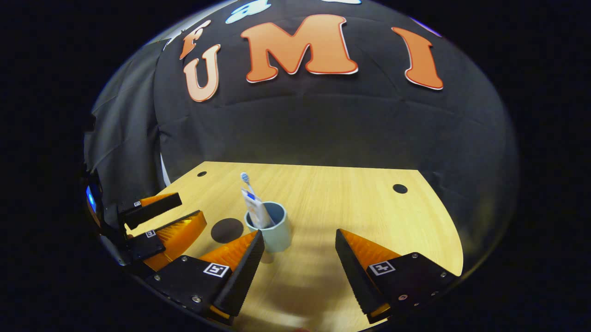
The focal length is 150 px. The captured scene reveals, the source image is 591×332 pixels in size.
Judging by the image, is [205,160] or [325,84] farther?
[205,160]

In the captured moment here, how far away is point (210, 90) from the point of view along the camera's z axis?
0.44 meters

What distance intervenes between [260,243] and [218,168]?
629 mm

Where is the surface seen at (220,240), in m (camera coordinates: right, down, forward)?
(-0.178, 0.185, 0.280)

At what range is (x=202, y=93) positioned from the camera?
1.496 ft

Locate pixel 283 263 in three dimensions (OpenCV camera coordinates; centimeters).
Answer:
(-2.5, 19.5, 22.2)

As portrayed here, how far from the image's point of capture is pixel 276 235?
22.4 centimetres

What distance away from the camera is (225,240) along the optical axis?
0.923ft

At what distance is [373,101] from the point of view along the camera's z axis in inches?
13.55

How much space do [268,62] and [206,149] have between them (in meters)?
0.55

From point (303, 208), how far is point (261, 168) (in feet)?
0.98

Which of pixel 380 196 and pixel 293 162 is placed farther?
pixel 293 162

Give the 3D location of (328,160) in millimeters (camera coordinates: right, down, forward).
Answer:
(113, -41, 529)

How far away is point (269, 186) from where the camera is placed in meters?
0.47

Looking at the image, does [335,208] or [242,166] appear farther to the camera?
[242,166]

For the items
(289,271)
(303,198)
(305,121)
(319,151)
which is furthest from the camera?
(319,151)

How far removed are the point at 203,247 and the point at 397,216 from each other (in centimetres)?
46.8

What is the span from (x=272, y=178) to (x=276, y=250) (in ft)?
1.01

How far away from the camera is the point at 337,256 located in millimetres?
226

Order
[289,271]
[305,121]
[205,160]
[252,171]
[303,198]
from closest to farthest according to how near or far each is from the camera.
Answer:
1. [289,271]
2. [303,198]
3. [305,121]
4. [252,171]
5. [205,160]

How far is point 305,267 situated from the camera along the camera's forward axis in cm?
21.2

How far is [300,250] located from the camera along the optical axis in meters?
0.25

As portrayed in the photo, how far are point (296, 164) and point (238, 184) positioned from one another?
9.33 inches
